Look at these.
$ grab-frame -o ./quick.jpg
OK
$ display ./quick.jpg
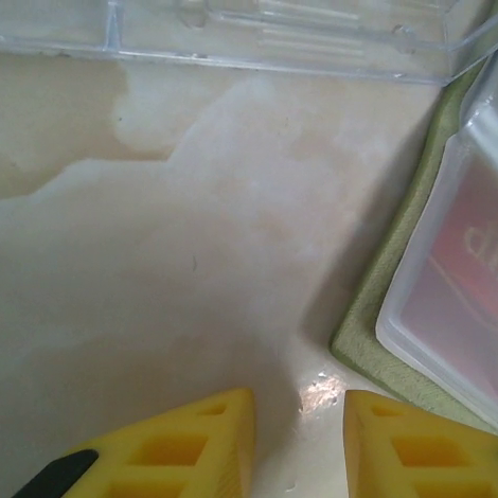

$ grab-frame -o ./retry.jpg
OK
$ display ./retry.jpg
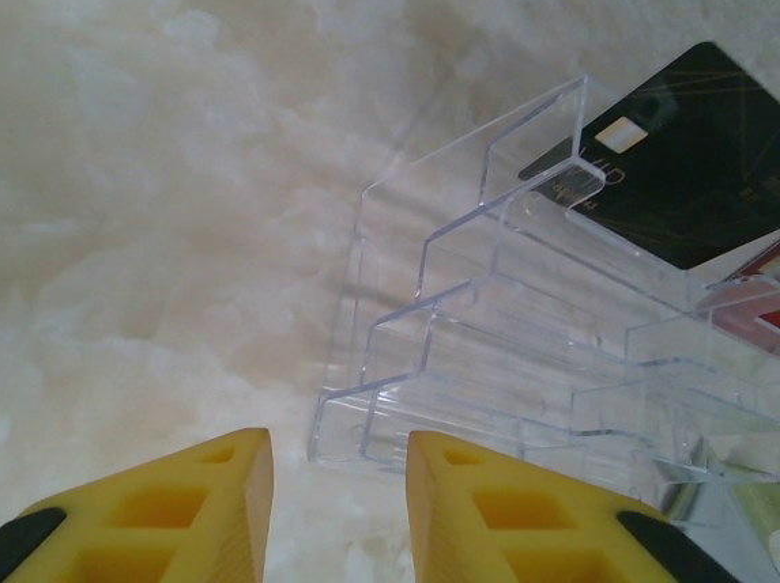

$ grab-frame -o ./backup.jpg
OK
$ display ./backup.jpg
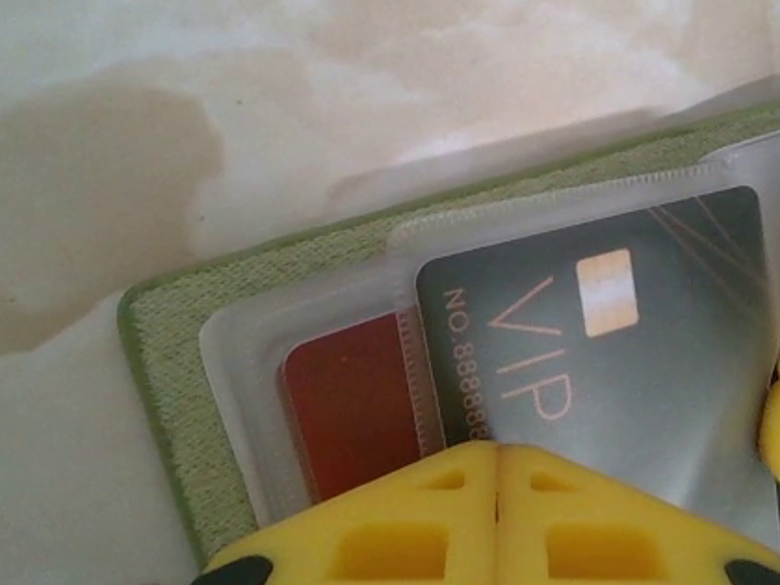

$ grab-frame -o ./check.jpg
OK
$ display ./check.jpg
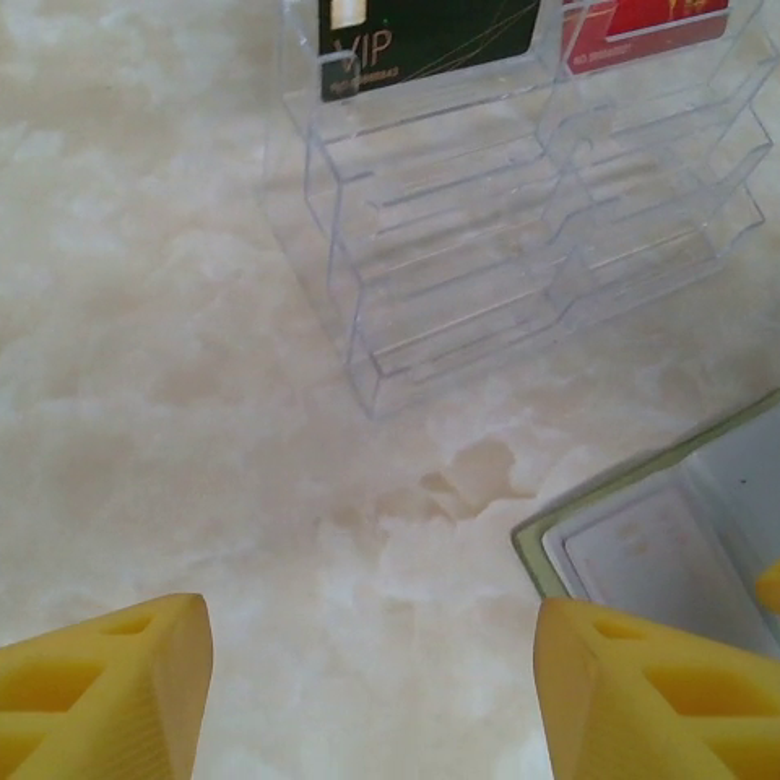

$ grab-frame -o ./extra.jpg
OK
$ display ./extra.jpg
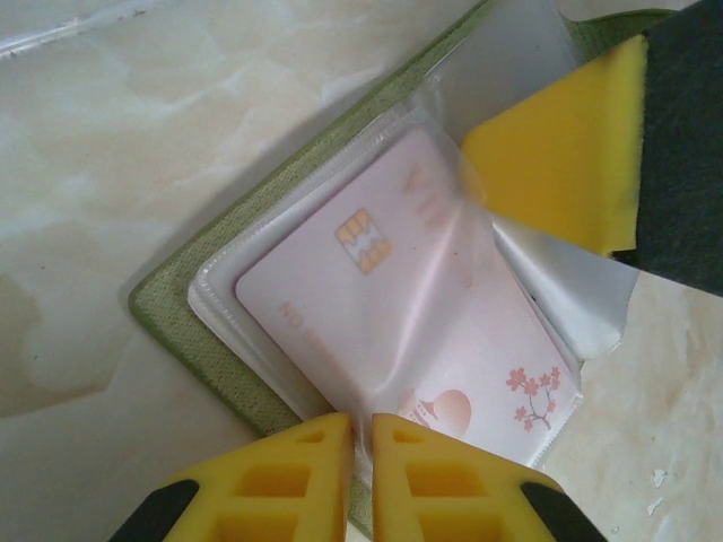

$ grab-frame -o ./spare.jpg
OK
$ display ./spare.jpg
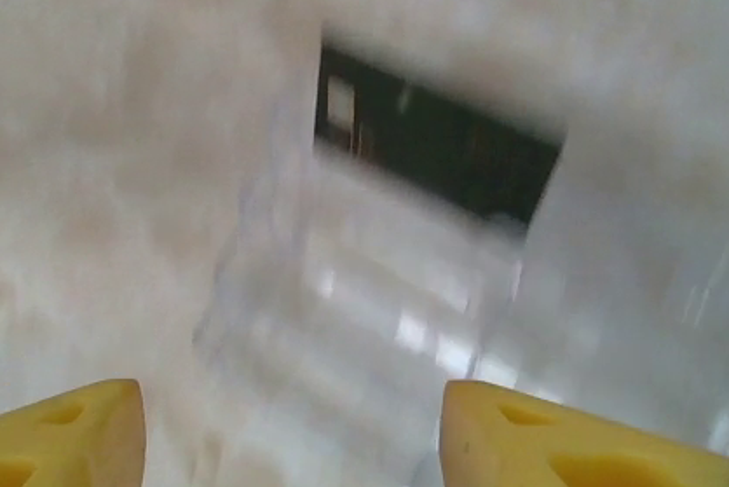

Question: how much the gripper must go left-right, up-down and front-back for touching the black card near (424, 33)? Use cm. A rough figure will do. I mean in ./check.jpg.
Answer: 2 centimetres to the right / 9 centimetres up / 16 centimetres forward

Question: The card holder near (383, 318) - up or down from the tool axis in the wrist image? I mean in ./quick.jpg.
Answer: Up

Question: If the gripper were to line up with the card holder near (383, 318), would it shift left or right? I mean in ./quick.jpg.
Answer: Right

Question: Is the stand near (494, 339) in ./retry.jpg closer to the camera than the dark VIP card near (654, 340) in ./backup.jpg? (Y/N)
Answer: N

